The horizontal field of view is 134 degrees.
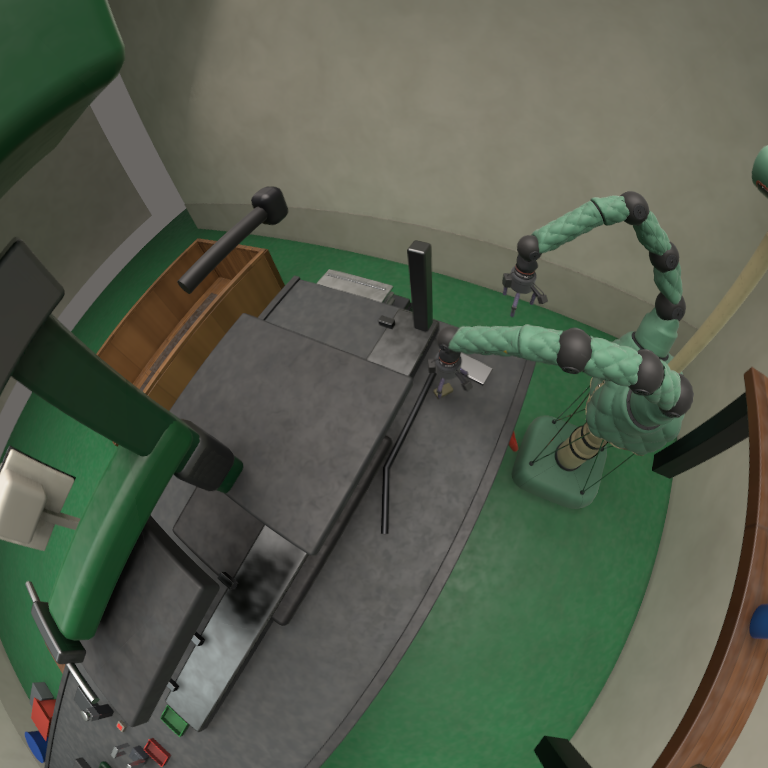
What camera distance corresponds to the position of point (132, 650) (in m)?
0.387

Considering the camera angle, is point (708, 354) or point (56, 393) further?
point (708, 354)

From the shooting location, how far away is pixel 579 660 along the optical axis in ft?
3.783

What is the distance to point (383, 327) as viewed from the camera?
1328 millimetres

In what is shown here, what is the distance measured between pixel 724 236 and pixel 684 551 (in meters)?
1.810

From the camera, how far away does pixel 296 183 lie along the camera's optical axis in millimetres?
2462

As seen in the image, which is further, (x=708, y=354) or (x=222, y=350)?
(x=708, y=354)

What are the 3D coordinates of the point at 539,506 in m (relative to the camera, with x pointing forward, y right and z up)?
(1.667, 0.901, -0.710)

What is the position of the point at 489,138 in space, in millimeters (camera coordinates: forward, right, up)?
(1470, 614, 1429)

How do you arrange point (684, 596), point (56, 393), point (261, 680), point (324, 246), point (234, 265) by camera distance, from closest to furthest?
point (56, 393) < point (261, 680) < point (684, 596) < point (234, 265) < point (324, 246)

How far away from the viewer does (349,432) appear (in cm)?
77.5

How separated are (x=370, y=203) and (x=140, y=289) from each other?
3219 mm

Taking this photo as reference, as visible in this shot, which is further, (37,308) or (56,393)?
(56,393)

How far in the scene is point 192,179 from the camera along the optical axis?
2.927 m

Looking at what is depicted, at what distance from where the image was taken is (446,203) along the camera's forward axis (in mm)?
2034

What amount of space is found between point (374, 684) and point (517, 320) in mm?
2374

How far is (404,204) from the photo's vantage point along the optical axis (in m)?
2.210

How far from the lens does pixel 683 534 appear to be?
3.897 feet

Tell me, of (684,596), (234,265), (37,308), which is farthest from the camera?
(234,265)

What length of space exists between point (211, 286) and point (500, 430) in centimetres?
303.8

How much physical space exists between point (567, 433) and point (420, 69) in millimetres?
2263

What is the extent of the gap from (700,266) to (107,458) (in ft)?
15.607

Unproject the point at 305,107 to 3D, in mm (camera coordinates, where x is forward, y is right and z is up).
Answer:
(1735, -568, 2000)
